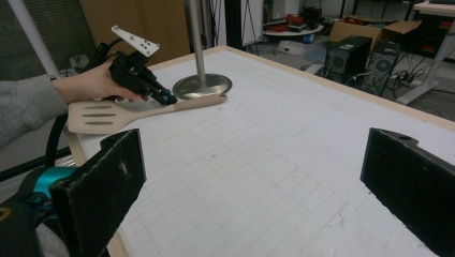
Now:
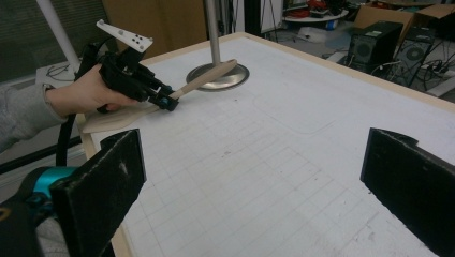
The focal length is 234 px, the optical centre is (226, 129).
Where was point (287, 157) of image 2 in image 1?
[268, 158]
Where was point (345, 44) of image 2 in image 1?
[321, 56]
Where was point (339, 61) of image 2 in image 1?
[316, 72]
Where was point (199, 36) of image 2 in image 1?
[181, 50]
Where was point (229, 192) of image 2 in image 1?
[216, 191]
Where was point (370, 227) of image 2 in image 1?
[341, 214]
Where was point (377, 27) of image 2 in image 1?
[349, 41]
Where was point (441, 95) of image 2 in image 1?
[408, 103]
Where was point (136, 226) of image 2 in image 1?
[130, 225]
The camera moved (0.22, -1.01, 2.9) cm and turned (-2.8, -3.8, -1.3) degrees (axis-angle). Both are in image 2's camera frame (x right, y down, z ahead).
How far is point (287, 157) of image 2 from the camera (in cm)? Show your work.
In image 1: (268, 158)
Lens distortion: small
Corrected for the turn = (268, 158) rotated by (2.8, 3.8, 1.3) degrees = (283, 148)
Shift in y = 148 - 157 = -9 px, too small to triangulate
Depth by eye ≈ 32.1 cm
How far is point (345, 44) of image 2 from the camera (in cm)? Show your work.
In image 1: (321, 56)
Lens distortion: small
Corrected for the turn = (321, 56) rotated by (2.8, 3.8, 1.3) degrees = (343, 43)
Shift in x = 343 - 345 = -2 px, too small to triangulate
Depth by eye ≈ 244.0 cm
